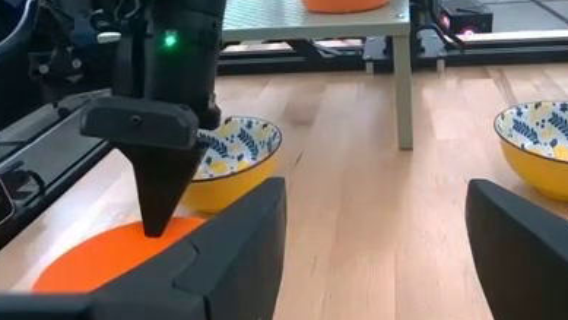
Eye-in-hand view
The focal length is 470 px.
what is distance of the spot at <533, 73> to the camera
Around 0.63 m.

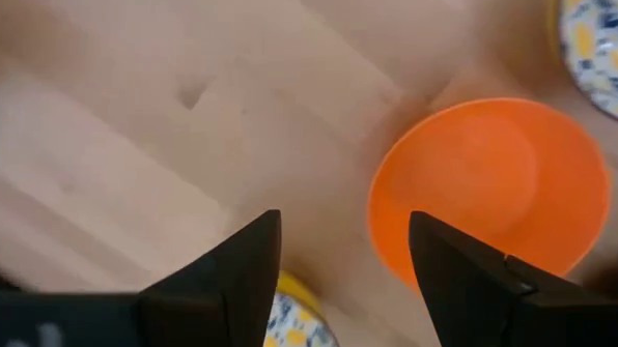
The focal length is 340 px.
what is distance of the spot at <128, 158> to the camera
Around 0.25 m.

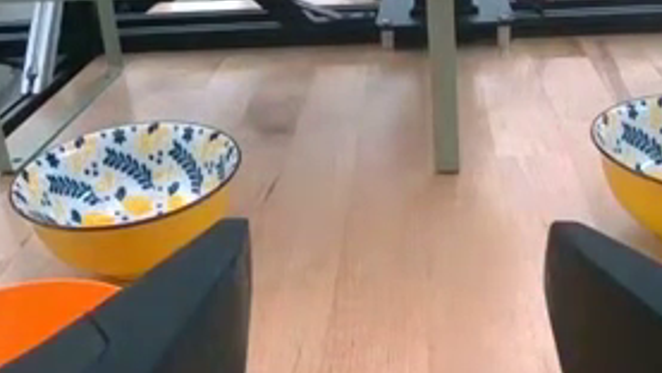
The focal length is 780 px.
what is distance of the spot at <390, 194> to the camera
Around 0.48 m.

